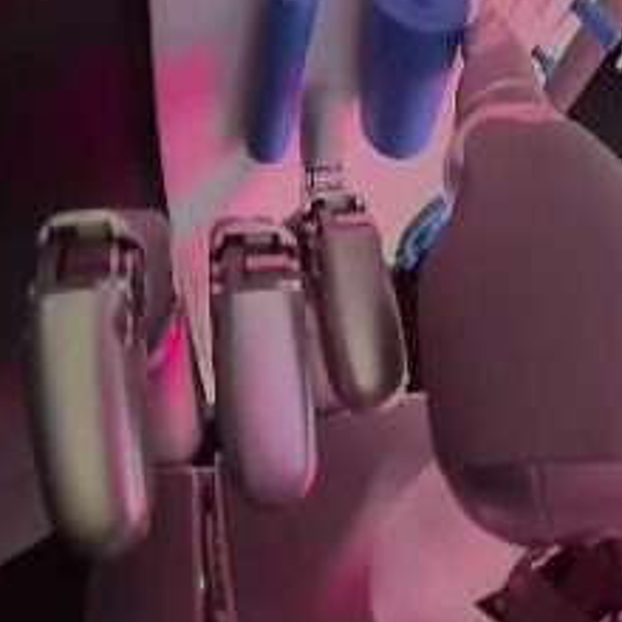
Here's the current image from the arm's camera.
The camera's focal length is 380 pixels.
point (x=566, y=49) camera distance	11.1 inches
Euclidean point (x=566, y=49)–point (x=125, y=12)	15.7 inches
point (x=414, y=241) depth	14.4 inches
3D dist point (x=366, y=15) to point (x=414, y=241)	10.6 inches
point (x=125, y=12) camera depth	2.9 inches
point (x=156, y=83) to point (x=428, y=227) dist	12.2 inches
